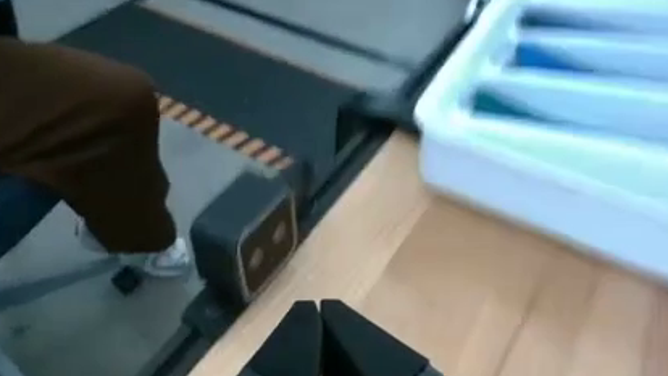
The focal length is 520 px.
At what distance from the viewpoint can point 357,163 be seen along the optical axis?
0.326 meters

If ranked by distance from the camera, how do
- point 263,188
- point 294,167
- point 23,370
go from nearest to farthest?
1. point 263,188
2. point 294,167
3. point 23,370

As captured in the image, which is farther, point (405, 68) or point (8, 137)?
point (405, 68)

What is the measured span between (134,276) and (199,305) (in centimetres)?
101.9

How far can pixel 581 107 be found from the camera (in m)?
0.347

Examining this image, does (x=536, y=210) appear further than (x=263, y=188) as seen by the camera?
Yes

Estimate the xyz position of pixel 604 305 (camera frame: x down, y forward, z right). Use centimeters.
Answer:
(5.7, 26.5, 12.9)

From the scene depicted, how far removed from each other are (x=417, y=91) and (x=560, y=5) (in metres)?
0.147

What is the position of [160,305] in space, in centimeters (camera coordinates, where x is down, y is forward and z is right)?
(26.7, 113.0, -39.4)

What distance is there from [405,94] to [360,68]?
61.49 inches

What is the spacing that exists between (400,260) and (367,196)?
0.158ft

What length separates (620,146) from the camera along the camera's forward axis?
0.297 meters

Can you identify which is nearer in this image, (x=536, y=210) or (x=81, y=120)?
(x=536, y=210)

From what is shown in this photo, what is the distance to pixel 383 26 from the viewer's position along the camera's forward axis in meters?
2.126

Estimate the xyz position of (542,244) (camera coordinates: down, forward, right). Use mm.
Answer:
(31, 290, 109)

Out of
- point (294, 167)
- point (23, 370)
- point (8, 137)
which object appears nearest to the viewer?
point (294, 167)

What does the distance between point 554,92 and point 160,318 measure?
0.982 metres

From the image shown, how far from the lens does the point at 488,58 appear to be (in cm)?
37.3

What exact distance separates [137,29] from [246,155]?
0.883 meters

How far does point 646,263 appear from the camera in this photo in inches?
10.72

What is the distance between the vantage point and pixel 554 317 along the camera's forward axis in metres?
0.258

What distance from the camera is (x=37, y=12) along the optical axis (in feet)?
6.769

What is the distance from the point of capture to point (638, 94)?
336 millimetres
